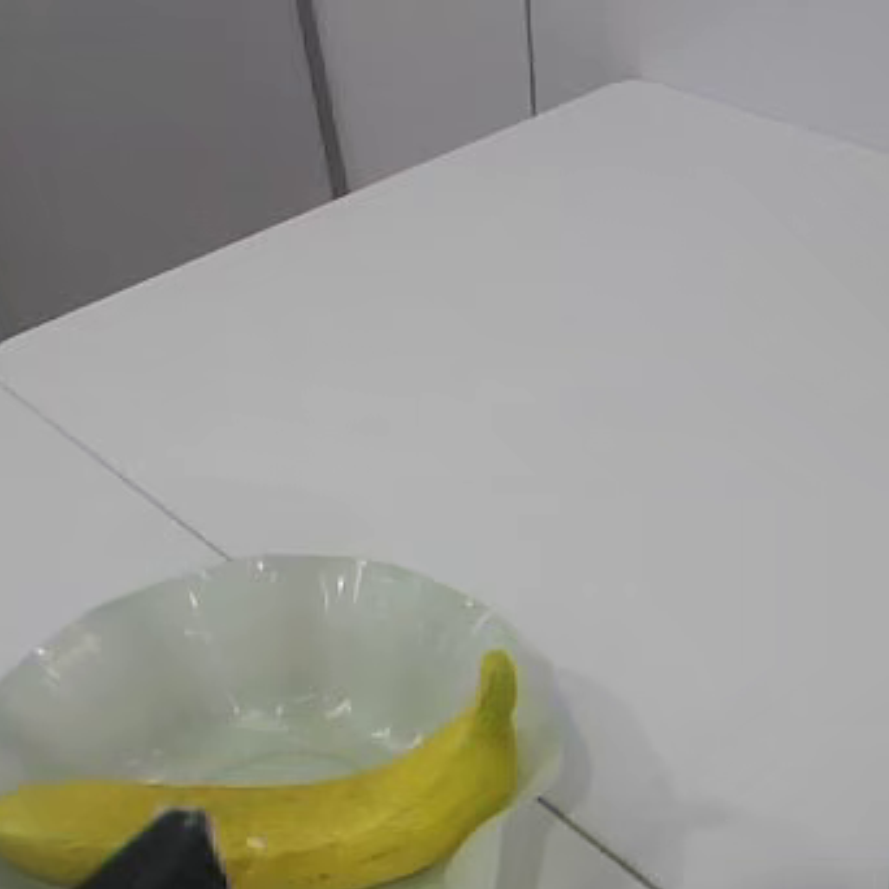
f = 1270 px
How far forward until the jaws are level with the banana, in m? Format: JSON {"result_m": 0.275}
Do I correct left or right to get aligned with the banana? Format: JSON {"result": "left"}
